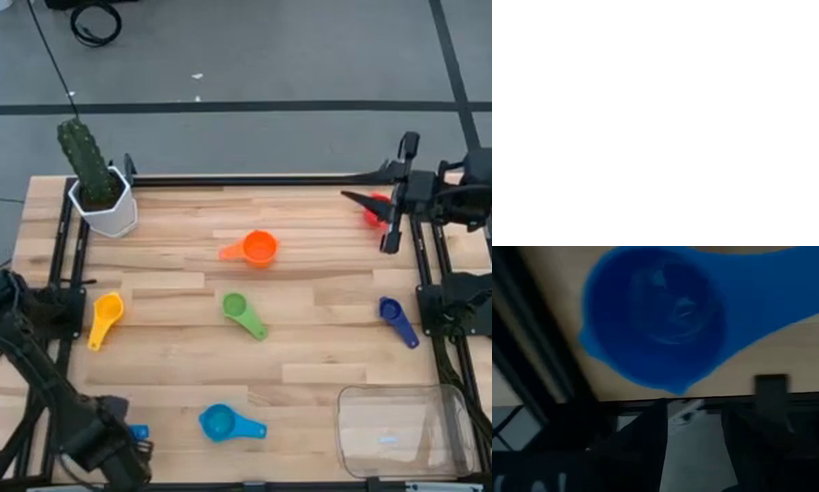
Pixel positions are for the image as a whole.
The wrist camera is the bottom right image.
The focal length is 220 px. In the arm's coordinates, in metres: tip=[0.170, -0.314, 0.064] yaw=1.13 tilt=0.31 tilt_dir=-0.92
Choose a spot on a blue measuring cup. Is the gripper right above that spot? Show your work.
Blue measuring cup: pixel (662, 317)
Spot straight below the gripper: (704, 338)
Gap right in the image ≈ -0.031 m
Gap up in the image ≈ 0.017 m
Image right, in the arm's axes = (cos(yaw), sin(yaw)) = (cos(1.13), sin(1.13)) = (0.427, 0.904)
Image up, in the arm's axes = (-sin(yaw), cos(yaw)) = (-0.904, 0.427)
Move = gap right × image right + gap up × image up = -0.031 × (0.427, 0.904) + 0.017 × (-0.904, 0.427) = (-0.029, -0.021) m
Target = tip + move = (0.170, -0.314) + (-0.029, -0.021) = (0.141, -0.335) m
Length of the move = √((-0.029)² + (-0.021)²) = 0.036 m
Lined up (within 0.02 m)? 0.036 ≥ 0.02, so no
